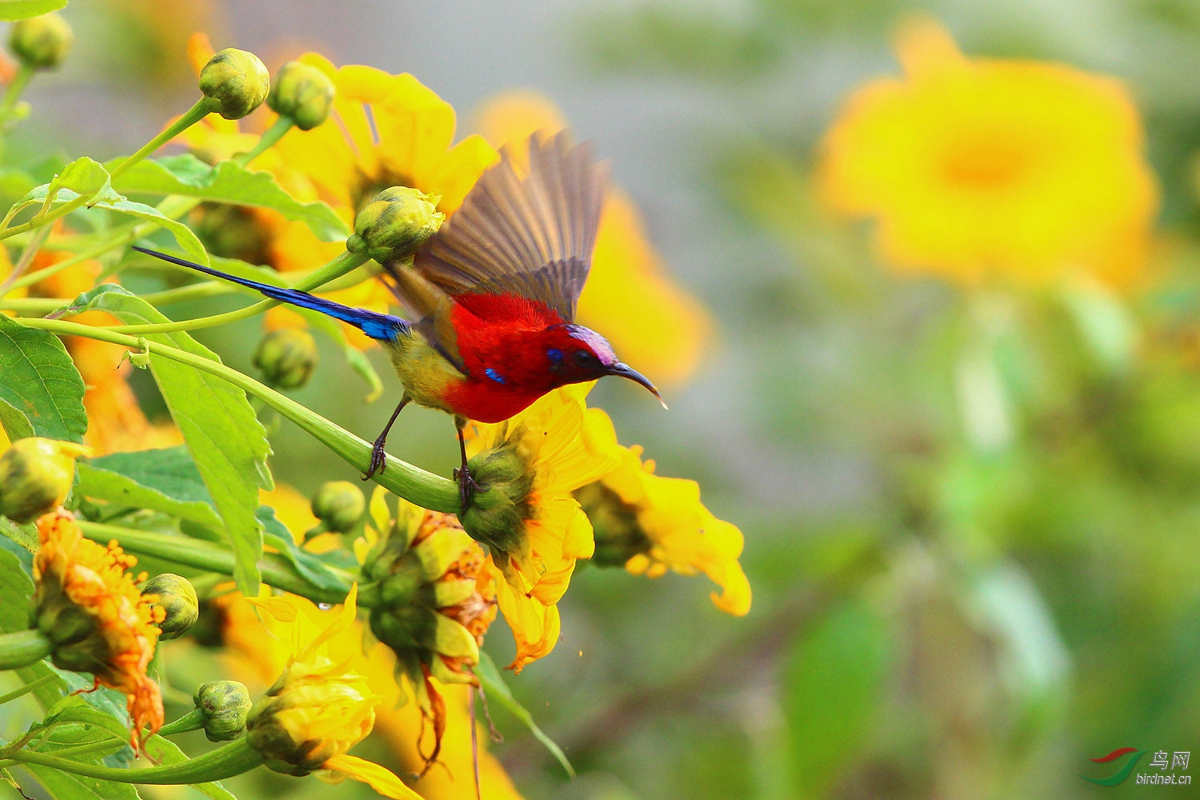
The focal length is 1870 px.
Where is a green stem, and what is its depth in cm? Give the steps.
Location: (297, 414)
Edges: (16, 321), (487, 507)
Size in the image = √((487 - 16)² + (507 - 321)²) = 506 px
True size ≈ 11.8 cm
Depth = focal length · true size / size in the image = 1870 · 11.8 / 506 = 43.6 cm
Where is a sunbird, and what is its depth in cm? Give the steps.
Location: (491, 298)
Edges: (365, 478), (602, 197)
Size in the image = √((602 - 365)² + (478 - 197)²) = 368 px
True size ≈ 10.2 cm
Depth = focal length · true size / size in the image = 1870 · 10.2 / 368 = 51.8 cm
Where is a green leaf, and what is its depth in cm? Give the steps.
Location: (206, 430)
Edges: (110, 285), (257, 591)
Size in the image = √((257 - 110)² + (591 - 285)²) = 339 px
True size ≈ 8.1 cm
Depth = focal length · true size / size in the image = 1870 · 8.1 / 339 = 44.7 cm
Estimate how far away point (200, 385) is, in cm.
44.8
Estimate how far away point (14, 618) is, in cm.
43.3
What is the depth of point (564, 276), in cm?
53.7
